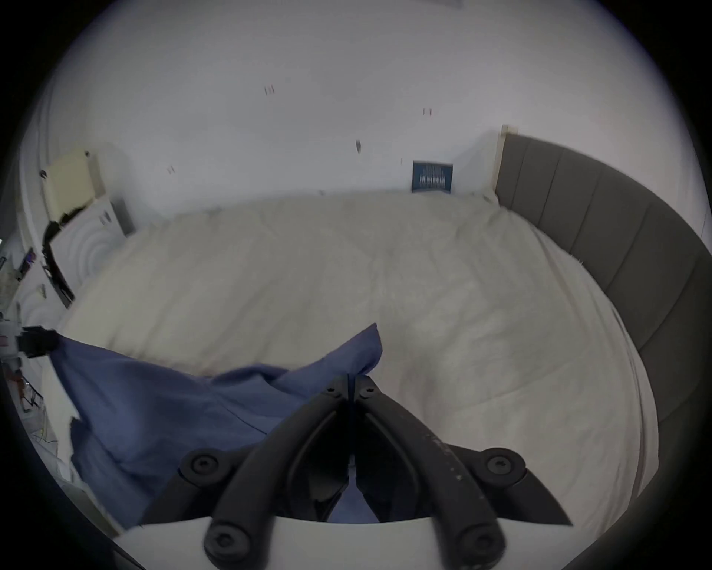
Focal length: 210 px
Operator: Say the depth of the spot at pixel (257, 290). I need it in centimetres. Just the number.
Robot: 35.7
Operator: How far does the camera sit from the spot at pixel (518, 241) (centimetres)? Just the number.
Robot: 43.9
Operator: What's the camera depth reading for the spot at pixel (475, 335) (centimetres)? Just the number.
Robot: 26.6
